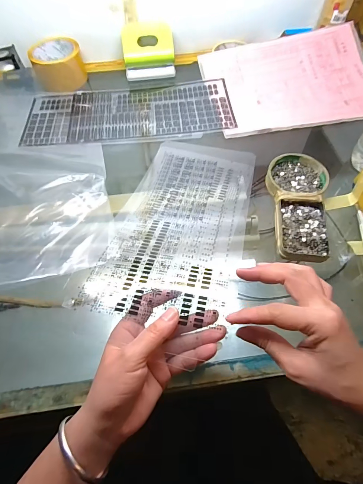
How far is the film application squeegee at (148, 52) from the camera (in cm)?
55.0
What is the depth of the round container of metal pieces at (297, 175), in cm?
41.1
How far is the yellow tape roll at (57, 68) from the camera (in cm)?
54.8
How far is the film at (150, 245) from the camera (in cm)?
37.2
